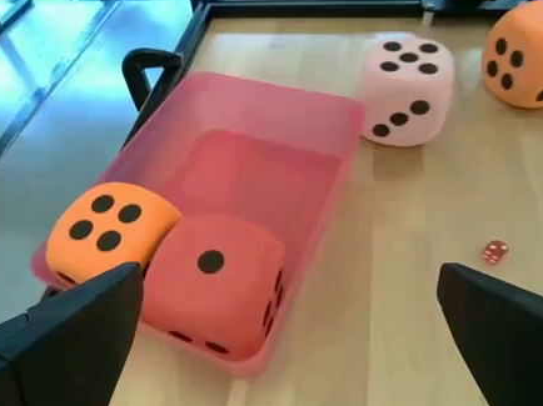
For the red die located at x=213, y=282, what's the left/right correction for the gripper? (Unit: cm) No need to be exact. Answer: 3 cm to the left, more or less.
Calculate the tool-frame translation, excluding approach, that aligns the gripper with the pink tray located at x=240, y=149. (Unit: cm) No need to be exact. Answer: It's 2 cm to the left and 3 cm down.
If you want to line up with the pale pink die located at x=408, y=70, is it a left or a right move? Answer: Right, as far as I can tell.
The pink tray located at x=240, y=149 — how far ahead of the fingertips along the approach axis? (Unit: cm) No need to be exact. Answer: 34 cm ahead.
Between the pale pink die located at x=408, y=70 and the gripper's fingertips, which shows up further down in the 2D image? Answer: In the 2D image, the gripper's fingertips appear further down.
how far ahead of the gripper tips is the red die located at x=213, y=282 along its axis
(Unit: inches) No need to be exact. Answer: Estimated 5 in.
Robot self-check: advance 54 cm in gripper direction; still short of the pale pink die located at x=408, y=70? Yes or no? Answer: no
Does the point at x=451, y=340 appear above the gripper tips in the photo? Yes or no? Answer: No.
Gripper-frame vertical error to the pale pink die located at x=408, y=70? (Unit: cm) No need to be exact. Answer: Go 5 cm up.
